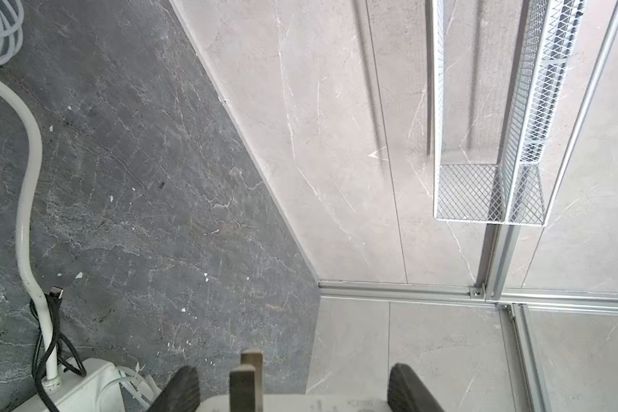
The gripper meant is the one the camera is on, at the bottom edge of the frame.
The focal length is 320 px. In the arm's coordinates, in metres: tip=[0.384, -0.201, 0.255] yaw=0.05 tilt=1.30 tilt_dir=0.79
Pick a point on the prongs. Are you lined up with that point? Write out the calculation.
Prongs: at (243, 398)
Going straight down, the gripper lands at: (297, 389)
Error right in the image ≈ -0.030 m
Error up in the image ≈ 0.005 m, after correcting for the viewing angle (in raw pixels, the point is below the landing spot)
Image right, in the arm's axes = (cos(yaw), sin(yaw)) = (cos(0.05), sin(0.05)) = (0.999, 0.050)
Image up, in the arm's axes = (-sin(yaw), cos(yaw)) = (-0.050, 0.999)
Move = error right * image right + error up * image up = -0.030 * (0.999, 0.050) + 0.005 * (-0.050, 0.999) = (-0.030, 0.003) m
New position = tip + move = (0.384, -0.201) + (-0.030, 0.003) = (0.354, -0.198) m
Length of the move = sqrt((-0.030)^2 + 0.003^2) = 0.030 m
Lined up (within 0.02 m)? 0.030 >= 0.02, so no
